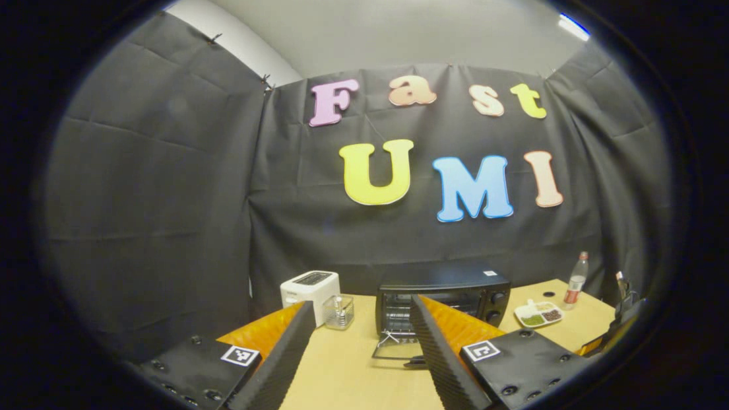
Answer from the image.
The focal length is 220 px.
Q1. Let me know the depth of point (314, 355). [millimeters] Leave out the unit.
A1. 422

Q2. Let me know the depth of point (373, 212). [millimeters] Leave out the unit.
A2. 930

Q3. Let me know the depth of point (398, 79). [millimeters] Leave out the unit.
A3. 1039

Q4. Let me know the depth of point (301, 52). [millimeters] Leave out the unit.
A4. 1736

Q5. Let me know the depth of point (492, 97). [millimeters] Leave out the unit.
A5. 892

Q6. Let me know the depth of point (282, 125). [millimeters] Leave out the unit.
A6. 1104

